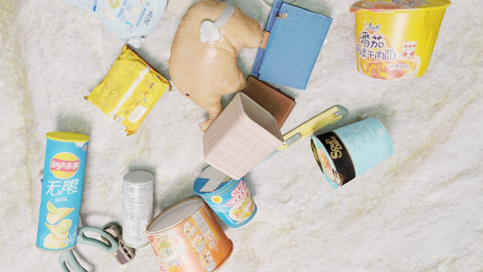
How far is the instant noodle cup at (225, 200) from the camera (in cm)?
66.4
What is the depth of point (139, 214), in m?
0.653
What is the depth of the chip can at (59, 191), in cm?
63.4
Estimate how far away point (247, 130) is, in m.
0.542
